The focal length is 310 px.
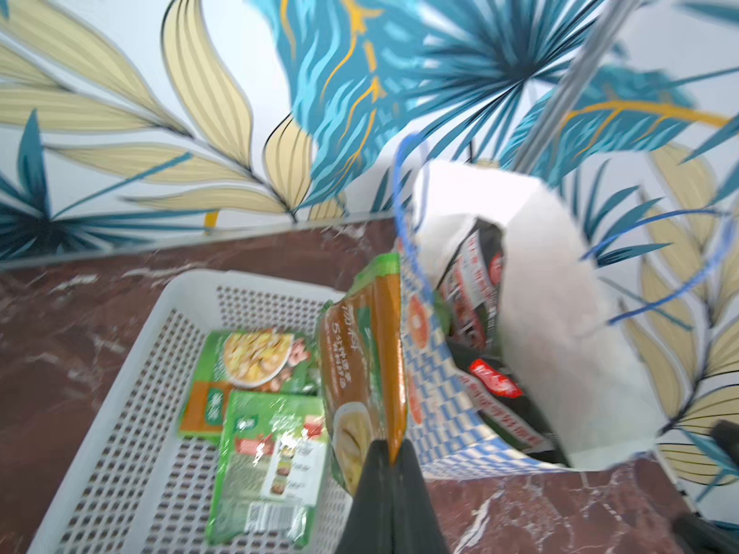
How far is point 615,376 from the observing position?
0.277m

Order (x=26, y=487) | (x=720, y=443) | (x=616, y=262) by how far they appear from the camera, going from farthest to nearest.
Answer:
1. (x=616, y=262)
2. (x=26, y=487)
3. (x=720, y=443)

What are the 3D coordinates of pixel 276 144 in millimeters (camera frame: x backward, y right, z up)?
(-509, -148, 200)

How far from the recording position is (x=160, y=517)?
374mm

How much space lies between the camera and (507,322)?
454 mm

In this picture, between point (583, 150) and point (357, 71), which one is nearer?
point (357, 71)

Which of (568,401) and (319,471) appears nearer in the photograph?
(568,401)

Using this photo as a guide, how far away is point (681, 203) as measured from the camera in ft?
1.521

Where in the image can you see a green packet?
[365, 365]

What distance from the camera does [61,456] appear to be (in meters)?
0.388

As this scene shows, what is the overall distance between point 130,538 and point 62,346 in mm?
255

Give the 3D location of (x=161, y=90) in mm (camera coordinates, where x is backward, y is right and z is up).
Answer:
(-405, -259, 219)

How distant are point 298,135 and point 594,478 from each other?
27.46 inches

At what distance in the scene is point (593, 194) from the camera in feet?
1.953

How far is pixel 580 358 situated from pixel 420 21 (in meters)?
0.465

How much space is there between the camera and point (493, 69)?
20.84 inches

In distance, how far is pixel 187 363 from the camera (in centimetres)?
43.3

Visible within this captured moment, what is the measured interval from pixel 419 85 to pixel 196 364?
1.725ft
